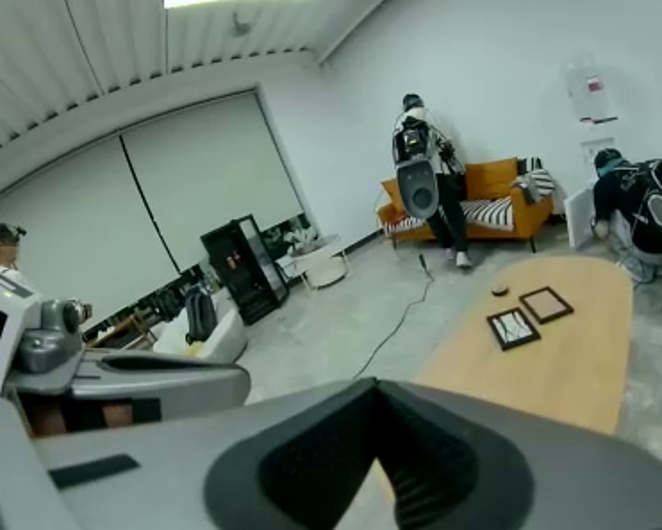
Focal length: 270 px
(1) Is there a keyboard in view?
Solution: no
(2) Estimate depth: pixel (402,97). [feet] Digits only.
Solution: 8.0
